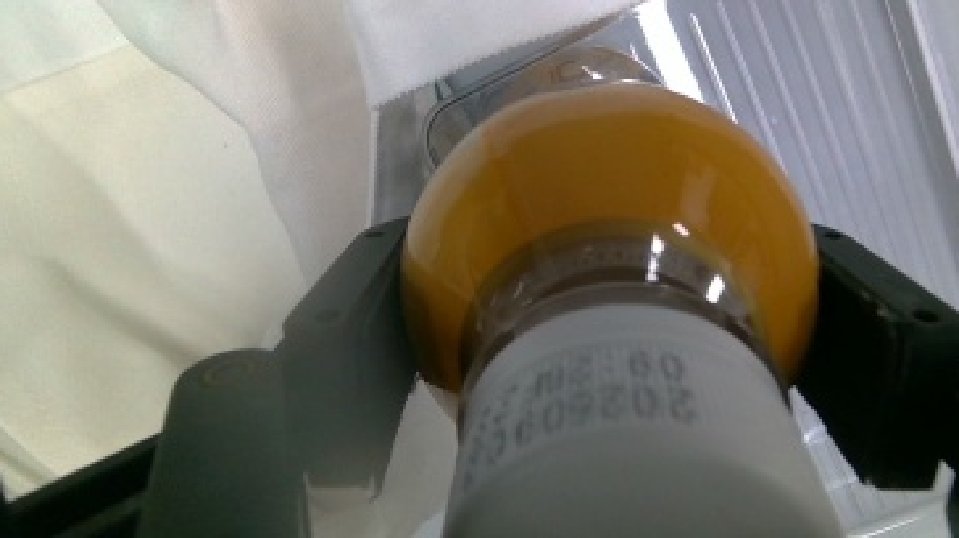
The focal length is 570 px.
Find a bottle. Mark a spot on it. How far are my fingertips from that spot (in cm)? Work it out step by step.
Where the fingertips would meet: at (589, 254), depth ≈ 11.2 cm
Bottle: at (609, 254), depth ≈ 7.2 cm
Ahead = object depth - fingertip depth = 7.2 - 11.2 = -4.0 cm
Right of the fingertips ≈ -0.1 cm
Down from the fingertips ≈ -0.2 cm
Straight-line distance = sqrt(ahead^2 + right^2 + down^2) = sqrt((-4.0)^2 + (-0.1)^2 + (-0.2)^2) = 4.0 cm
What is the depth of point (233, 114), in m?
0.135
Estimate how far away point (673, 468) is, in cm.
4.8
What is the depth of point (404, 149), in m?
0.133
